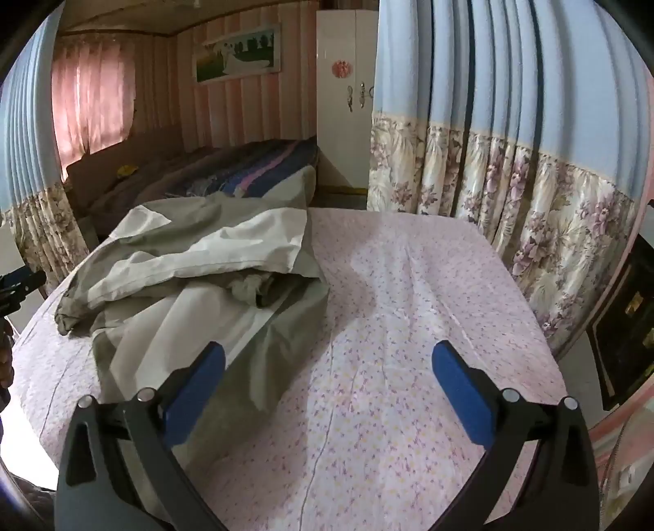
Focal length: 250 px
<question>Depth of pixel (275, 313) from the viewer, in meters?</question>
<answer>Around 0.322 meters.</answer>
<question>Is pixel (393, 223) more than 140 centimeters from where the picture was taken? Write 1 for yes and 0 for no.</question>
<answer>0</answer>
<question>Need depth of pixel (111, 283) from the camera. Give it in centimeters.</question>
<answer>Around 25.1 centimeters.</answer>
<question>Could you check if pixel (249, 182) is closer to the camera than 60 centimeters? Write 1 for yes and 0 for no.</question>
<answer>0</answer>
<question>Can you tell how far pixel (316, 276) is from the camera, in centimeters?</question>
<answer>Around 30.6 centimeters.</answer>
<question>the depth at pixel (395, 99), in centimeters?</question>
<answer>Around 45.9 centimeters.</answer>
